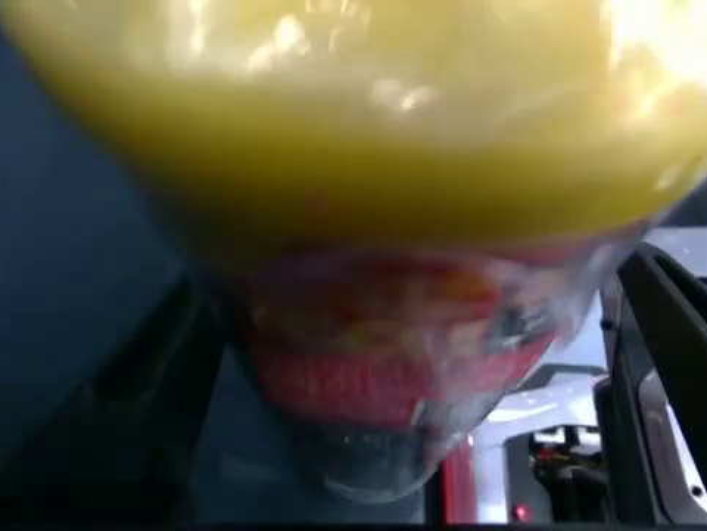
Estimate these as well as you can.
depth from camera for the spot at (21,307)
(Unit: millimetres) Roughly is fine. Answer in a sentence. It's roughly 252 mm from the lens.
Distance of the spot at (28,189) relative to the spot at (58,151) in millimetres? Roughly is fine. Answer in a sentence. They're about 31 mm apart.
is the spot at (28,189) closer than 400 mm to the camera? Yes
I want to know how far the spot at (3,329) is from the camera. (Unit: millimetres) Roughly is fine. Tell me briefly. Around 245 mm.
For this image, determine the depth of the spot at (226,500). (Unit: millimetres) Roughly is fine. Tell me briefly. Depth: 203 mm.
